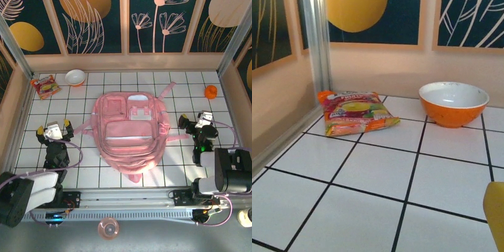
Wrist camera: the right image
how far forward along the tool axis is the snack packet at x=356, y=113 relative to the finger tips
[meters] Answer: ~0.312 meters
